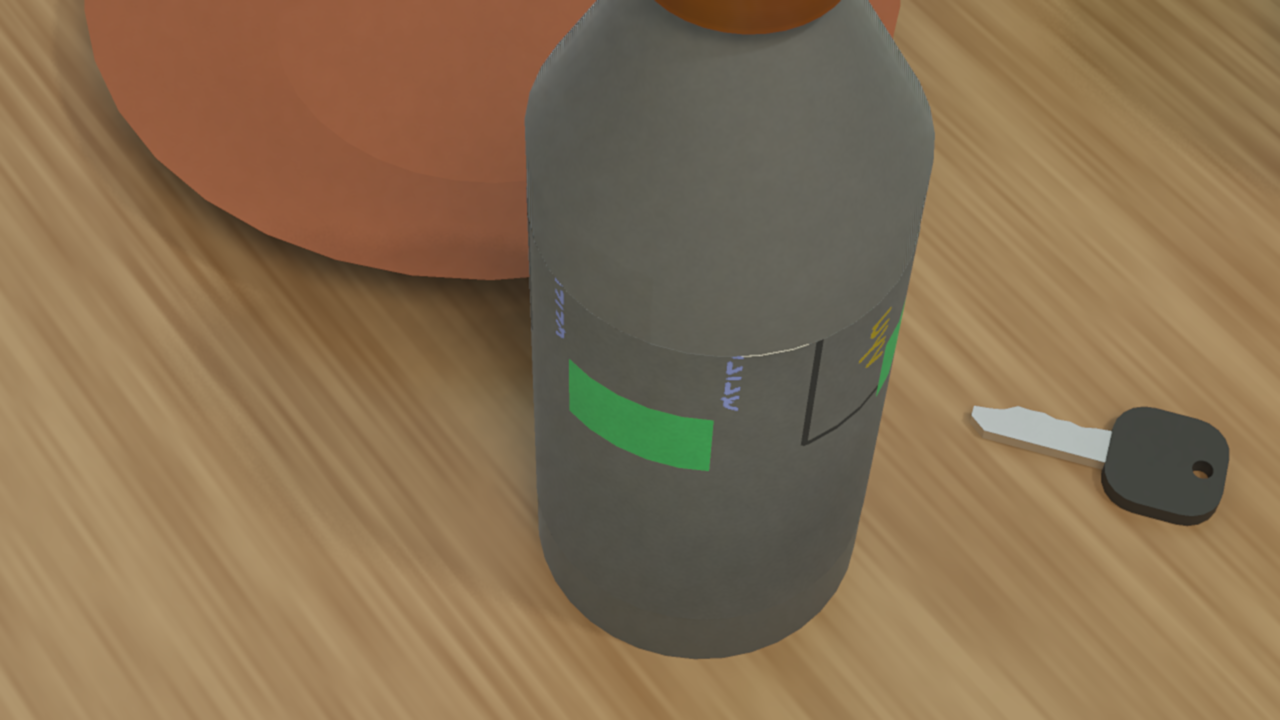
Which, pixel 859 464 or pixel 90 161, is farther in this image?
pixel 90 161

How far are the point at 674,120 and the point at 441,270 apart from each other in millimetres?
129

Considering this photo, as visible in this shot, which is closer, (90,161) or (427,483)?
(427,483)

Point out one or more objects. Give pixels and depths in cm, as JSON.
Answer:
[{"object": "key", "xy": [1129, 456], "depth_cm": 39.9}]

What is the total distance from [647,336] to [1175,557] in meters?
0.138

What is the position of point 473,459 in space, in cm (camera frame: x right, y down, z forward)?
(-3.1, 1.9, 40.0)

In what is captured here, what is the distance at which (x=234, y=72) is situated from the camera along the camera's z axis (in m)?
0.442

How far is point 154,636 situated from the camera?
1.238ft

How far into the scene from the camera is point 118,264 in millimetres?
424

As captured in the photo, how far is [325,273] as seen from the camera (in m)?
0.424

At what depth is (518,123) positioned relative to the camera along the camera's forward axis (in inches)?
17.42

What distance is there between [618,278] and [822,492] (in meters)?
0.067

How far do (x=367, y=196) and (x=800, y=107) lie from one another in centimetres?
16.2

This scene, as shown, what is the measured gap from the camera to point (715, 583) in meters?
0.355

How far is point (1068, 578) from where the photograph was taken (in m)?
0.388

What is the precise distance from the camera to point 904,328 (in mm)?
419

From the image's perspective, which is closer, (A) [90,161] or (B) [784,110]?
(B) [784,110]

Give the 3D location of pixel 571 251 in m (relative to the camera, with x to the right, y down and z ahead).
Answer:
(-0.010, -0.015, 0.298)
